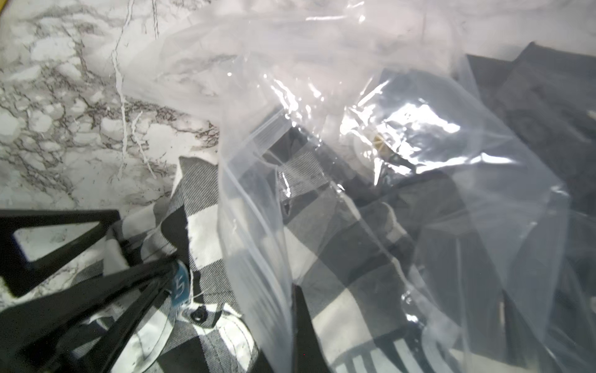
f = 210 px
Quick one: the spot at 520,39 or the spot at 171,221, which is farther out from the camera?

The spot at 520,39

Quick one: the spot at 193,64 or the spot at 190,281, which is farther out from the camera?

The spot at 193,64

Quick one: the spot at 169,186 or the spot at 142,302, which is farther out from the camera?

The spot at 169,186

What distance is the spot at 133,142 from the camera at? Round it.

~24 cm

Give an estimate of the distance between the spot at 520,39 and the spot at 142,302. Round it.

~46 cm

